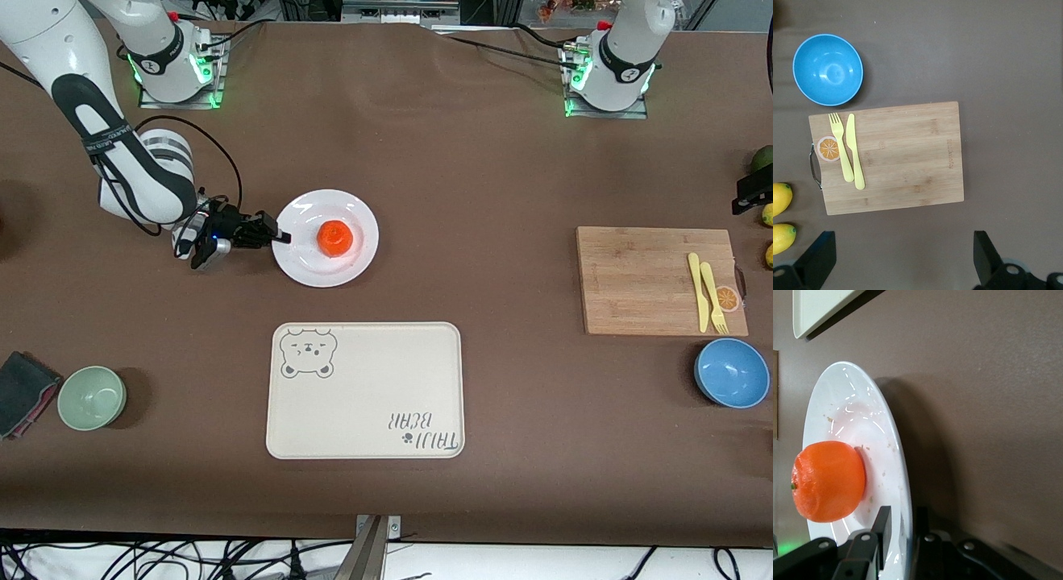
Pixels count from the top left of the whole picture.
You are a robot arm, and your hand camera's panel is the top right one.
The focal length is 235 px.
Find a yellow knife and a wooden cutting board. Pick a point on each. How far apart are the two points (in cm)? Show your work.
Yellow knife: at (854, 152), depth ≈ 52.3 cm
Wooden cutting board: at (906, 157), depth ≈ 53.4 cm
Offset in the image plane ≈ 11.5 cm
Depth offset = 53.4 - 52.3 = 1.1 cm
Straight-line distance = sqrt(offset in the image plane^2 + depth offset^2) = sqrt(11.5^2 + 1.1^2) = 11.6 cm
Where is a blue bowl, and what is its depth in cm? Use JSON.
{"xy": [826, 69], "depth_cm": 48.7}
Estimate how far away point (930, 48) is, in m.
0.50
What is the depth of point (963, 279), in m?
0.62
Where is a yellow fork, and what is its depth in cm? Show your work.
Position in the image: (841, 148)
Opposite edges: (833, 113), (851, 181)
Apparent size = sqrt((851 - 833)^2 + (181 - 113)^2) = 70 px
Actual size ≈ 15.8 cm
Depth = focal length * actual size / apparent size = 235 * 15.8 / 70 = 53.0 cm
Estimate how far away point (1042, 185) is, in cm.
57.8
